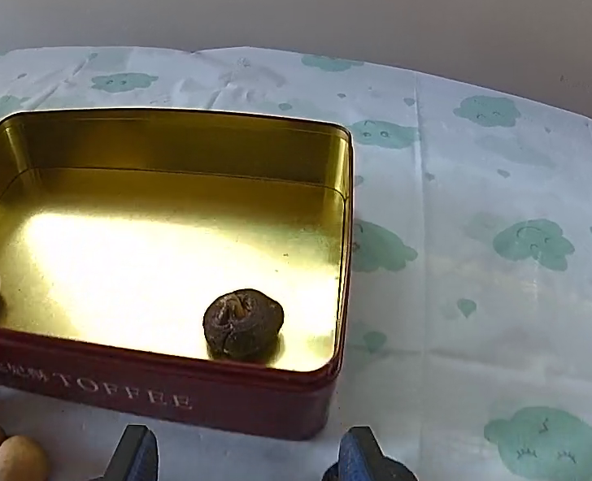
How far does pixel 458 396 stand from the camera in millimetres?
220

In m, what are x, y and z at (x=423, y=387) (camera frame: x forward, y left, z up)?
(0.222, -0.061, -0.067)

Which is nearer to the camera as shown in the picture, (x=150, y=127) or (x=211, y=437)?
(x=211, y=437)

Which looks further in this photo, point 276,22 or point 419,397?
point 276,22

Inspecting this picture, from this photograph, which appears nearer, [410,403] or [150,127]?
[410,403]

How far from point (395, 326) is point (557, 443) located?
10.2 centimetres

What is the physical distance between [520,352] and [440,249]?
8.0 centimetres

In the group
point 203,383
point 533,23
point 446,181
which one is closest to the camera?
point 203,383

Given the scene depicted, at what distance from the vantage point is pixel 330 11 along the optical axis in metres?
0.571

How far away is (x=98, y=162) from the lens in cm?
32.1

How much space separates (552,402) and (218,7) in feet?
1.888

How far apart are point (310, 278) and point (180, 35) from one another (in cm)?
49.0

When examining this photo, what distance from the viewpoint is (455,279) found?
0.907ft

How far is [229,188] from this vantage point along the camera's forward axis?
0.320 meters

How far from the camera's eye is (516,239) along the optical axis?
30.7 cm

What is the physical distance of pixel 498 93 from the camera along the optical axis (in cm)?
45.8

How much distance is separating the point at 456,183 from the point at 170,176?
0.656ft

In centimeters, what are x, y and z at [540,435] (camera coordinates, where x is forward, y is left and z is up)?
(20.4, -11.8, -8.8)

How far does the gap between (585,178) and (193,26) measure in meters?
0.499

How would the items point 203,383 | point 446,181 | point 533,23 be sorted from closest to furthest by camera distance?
point 203,383
point 446,181
point 533,23

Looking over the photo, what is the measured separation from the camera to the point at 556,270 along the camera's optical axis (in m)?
0.289

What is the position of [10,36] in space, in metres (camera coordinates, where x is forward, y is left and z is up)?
(0.656, 0.436, 0.341)

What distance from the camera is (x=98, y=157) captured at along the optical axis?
0.318 metres
